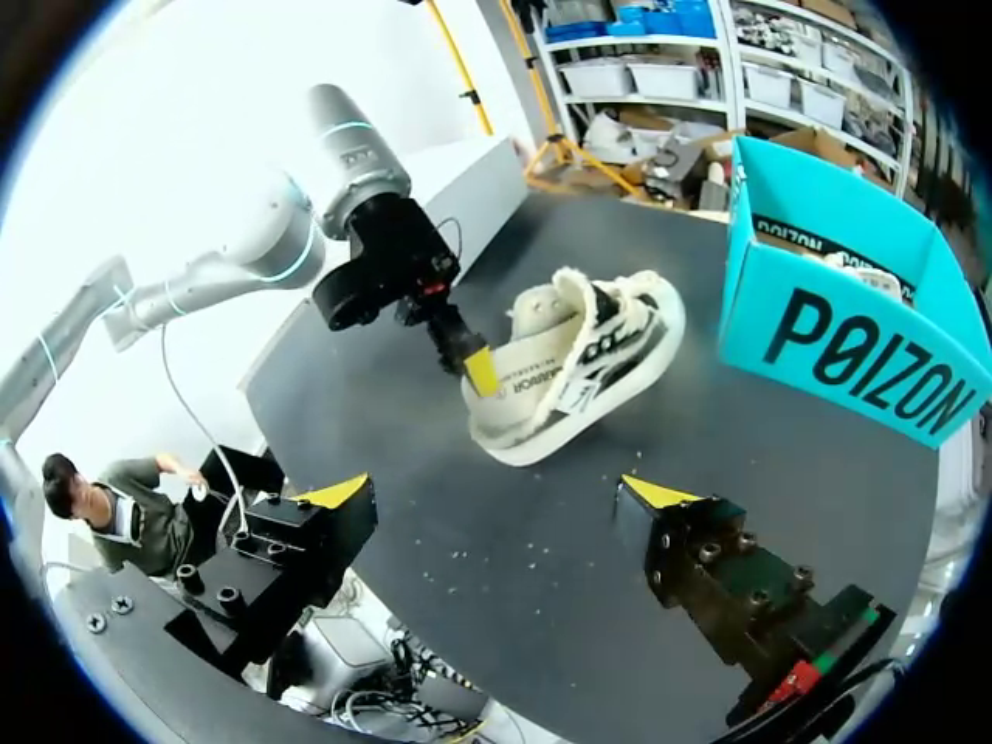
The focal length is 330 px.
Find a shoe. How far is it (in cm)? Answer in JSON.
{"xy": [591, 344], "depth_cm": 24.4}
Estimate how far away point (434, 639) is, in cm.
23.1
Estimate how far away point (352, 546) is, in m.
0.09
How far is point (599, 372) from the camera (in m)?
0.27
